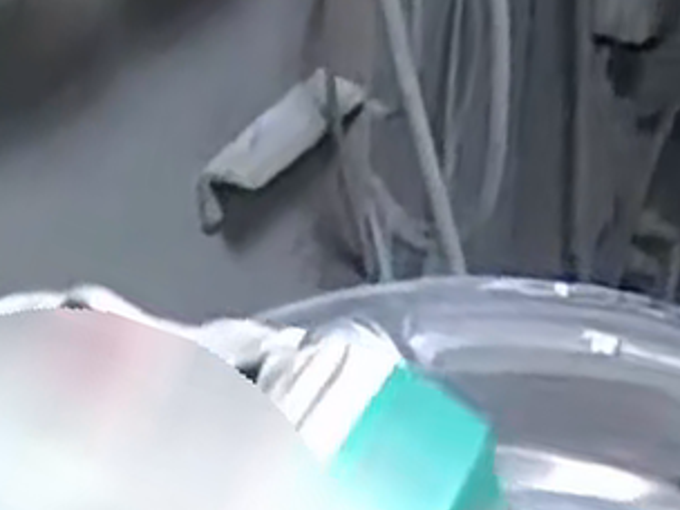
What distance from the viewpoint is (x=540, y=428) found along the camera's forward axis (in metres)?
0.465

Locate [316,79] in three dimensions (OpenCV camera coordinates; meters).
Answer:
(-0.011, -0.086, 0.805)

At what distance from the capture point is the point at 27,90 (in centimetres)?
63.9

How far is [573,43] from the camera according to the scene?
4.415 feet

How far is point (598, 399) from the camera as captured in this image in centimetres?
46.0

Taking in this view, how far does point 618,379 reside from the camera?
0.458 meters

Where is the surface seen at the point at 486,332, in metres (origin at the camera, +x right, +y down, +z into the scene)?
(0.038, 0.020, 0.435)

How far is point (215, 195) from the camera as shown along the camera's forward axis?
2.484 ft

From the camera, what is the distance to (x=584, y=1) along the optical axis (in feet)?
4.352

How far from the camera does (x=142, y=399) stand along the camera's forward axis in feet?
0.812

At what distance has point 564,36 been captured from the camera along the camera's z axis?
1349 mm
